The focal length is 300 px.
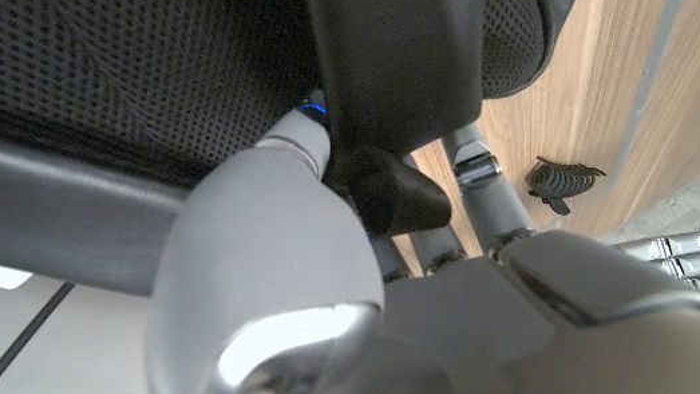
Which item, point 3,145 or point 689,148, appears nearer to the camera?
point 3,145

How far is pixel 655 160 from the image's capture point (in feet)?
1.62

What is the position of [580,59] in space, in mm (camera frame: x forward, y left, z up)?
(281, -210, 115)

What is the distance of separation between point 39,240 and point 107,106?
0.05m

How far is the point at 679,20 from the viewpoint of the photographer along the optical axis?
0.30 metres

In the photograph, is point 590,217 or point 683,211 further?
point 683,211

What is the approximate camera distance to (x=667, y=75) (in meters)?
0.35

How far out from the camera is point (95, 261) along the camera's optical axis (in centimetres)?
11.6

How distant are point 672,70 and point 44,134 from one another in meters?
0.54

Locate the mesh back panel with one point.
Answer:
[113,58]

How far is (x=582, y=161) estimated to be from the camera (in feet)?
1.34

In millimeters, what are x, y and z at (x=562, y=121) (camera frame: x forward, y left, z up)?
(333, -231, 75)

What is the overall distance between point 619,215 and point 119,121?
0.80 metres

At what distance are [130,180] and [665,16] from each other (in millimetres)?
437

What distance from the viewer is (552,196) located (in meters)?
0.38

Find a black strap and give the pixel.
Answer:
[395, 42]

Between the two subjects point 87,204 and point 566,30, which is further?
point 566,30

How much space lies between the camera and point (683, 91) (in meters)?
0.38

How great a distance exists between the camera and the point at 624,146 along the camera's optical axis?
1.387 ft

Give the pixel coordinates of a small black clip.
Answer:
(565, 180)
